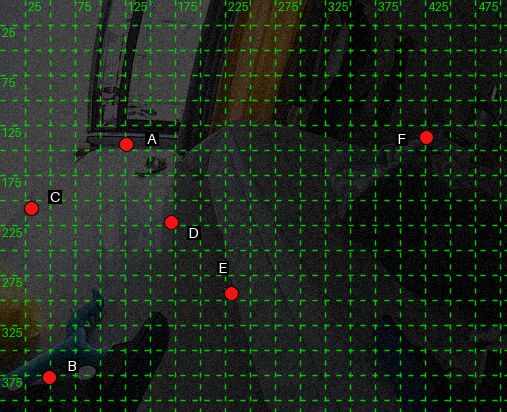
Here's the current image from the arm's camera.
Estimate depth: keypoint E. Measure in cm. 89.3 cm.
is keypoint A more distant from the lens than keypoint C Yes.
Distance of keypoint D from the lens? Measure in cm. 117.8 cm.
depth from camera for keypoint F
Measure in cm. 209.3 cm.
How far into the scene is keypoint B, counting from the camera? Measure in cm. 45.9 cm.
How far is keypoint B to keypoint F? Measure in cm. 282.3 cm.
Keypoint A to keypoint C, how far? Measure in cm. 99.3 cm.
